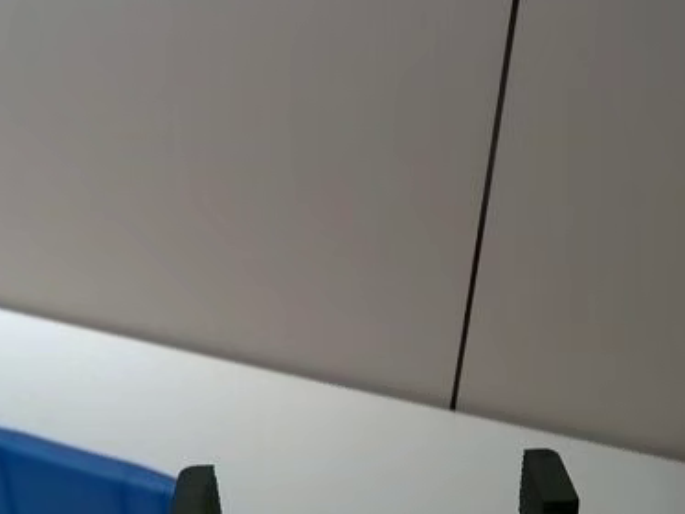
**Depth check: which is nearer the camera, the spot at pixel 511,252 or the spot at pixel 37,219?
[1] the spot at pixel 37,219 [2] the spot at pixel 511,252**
[2]

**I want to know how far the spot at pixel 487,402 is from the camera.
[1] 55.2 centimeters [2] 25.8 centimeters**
[1]

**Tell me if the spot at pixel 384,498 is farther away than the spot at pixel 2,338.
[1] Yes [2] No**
[2]

